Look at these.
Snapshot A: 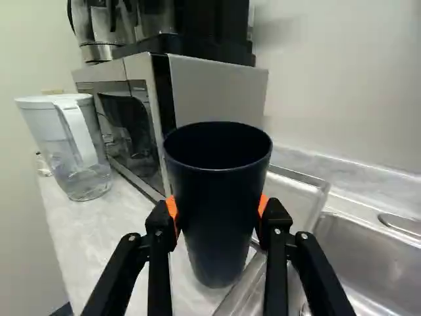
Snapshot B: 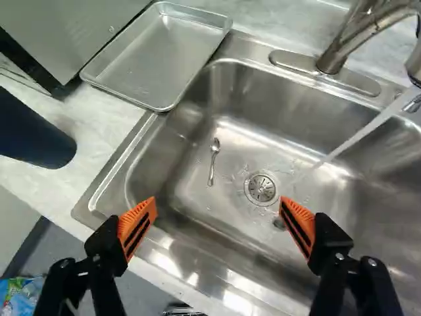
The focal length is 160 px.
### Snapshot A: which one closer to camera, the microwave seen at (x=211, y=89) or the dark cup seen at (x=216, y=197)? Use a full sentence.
Depth-wise, of the microwave seen at (x=211, y=89) and the dark cup seen at (x=216, y=197), the nearer is the dark cup.

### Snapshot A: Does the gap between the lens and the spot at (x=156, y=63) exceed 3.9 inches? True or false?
True

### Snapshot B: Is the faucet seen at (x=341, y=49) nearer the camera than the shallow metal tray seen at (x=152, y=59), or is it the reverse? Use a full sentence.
Looking at the faucet seen at (x=341, y=49) and the shallow metal tray seen at (x=152, y=59), the camera sits closer to the faucet.

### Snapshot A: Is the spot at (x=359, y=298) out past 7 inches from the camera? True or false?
True

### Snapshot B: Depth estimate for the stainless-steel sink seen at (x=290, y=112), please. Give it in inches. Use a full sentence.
The stainless-steel sink seen at (x=290, y=112) is at a depth of 16.9 inches.

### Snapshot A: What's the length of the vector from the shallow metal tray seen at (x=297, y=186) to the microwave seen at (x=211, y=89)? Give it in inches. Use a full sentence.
The actual distance between the shallow metal tray seen at (x=297, y=186) and the microwave seen at (x=211, y=89) is close to 15.1 inches.

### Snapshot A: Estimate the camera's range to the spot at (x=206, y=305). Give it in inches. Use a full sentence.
Seen from the camera, the spot at (x=206, y=305) lies at a depth of 8.8 inches.

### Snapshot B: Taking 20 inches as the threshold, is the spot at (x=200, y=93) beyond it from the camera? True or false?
False

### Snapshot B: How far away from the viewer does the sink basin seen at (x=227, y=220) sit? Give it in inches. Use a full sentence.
Looking through the camera, the sink basin seen at (x=227, y=220) is about 18.4 inches away.

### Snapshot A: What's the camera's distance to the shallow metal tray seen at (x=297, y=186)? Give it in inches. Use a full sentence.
Measured from the camera, the shallow metal tray seen at (x=297, y=186) is 19.2 inches away.

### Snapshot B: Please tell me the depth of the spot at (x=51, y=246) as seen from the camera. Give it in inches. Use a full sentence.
Measured from the camera, the spot at (x=51, y=246) is 40.5 inches away.

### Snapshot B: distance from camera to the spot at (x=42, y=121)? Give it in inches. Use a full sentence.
The estimated depth of the spot at (x=42, y=121) from the camera is 9.4 inches.

